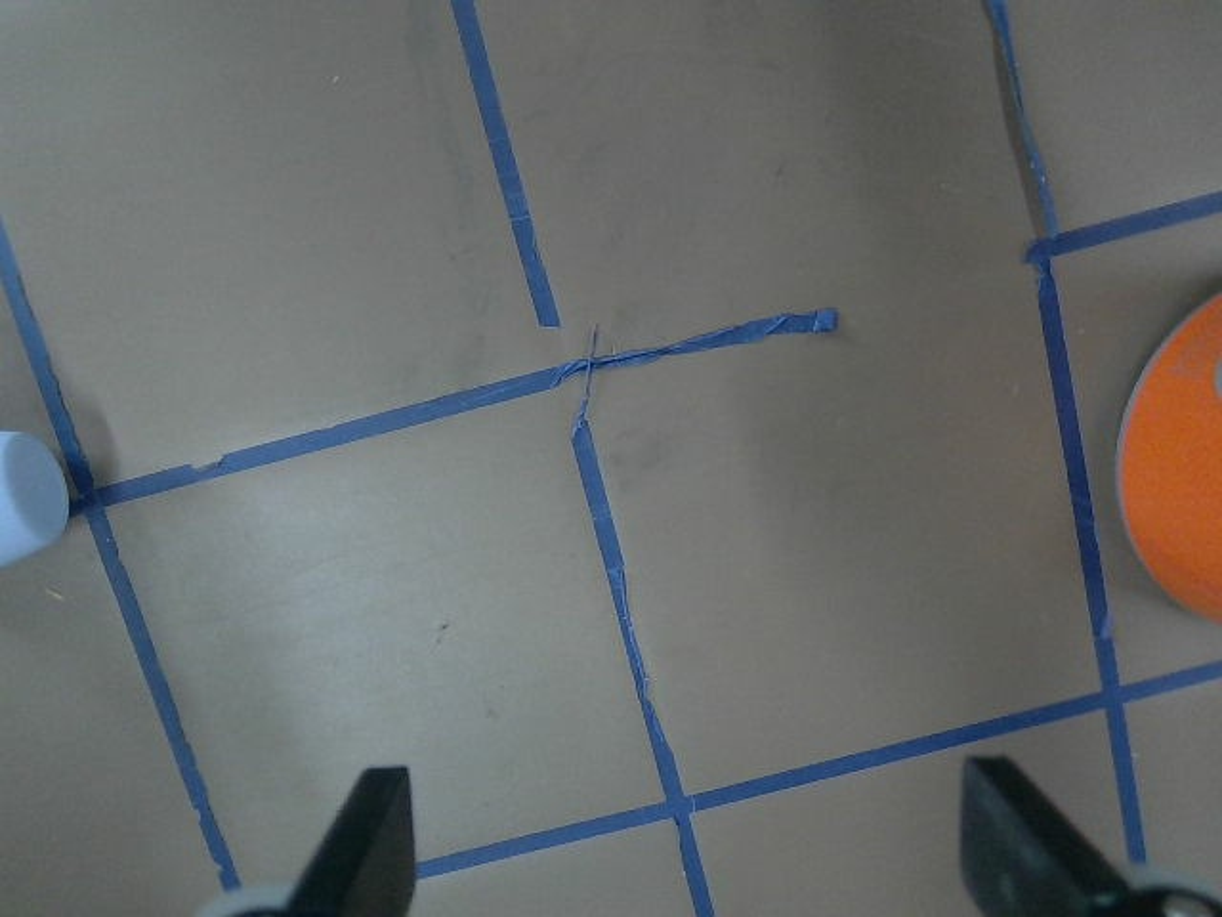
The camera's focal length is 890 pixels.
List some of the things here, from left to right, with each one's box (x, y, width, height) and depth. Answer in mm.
- white cup: [0, 432, 69, 133]; 404 mm
- orange plate: [1117, 294, 105, 327]; 403 mm

